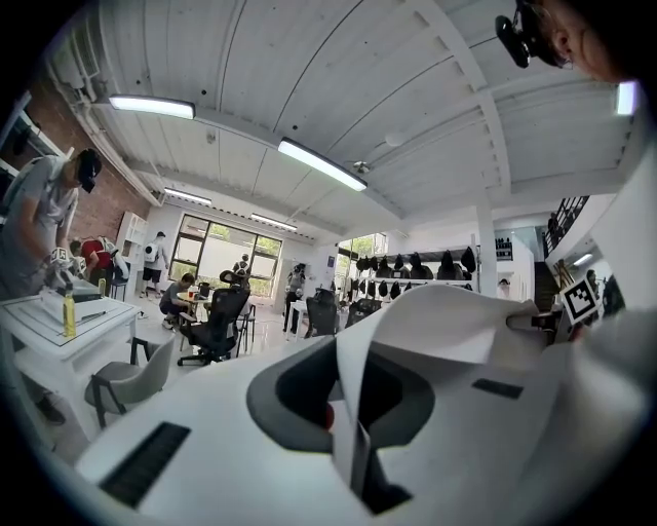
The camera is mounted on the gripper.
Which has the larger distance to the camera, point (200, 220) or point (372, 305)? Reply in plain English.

Given point (200, 220) and point (372, 305), the farther one from the lens is point (200, 220).

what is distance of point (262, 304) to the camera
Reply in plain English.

The camera is separated from point (262, 304) by 4.26 m.

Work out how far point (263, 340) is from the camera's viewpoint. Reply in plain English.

Point (263, 340) is at a depth of 2.50 m.

